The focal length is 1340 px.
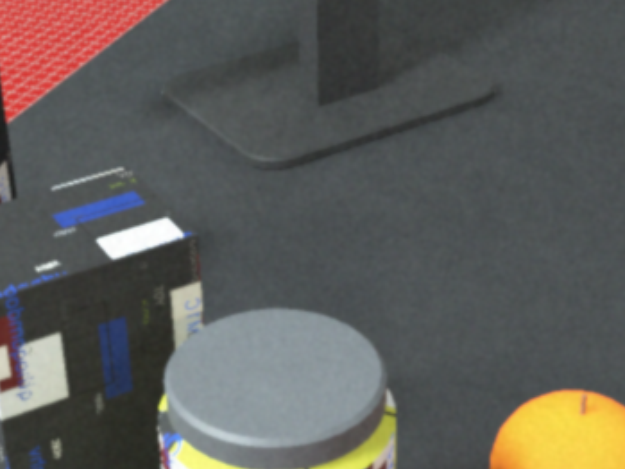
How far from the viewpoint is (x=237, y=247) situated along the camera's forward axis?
859mm

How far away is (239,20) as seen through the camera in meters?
1.18

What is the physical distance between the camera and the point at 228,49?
44.41 inches

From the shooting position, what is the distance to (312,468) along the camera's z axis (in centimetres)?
47.5

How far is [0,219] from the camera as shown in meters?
0.58

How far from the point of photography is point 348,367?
1.639ft

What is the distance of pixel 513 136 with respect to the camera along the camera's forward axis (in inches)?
38.70

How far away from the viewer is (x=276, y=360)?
50.3 cm

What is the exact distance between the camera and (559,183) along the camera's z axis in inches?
36.39
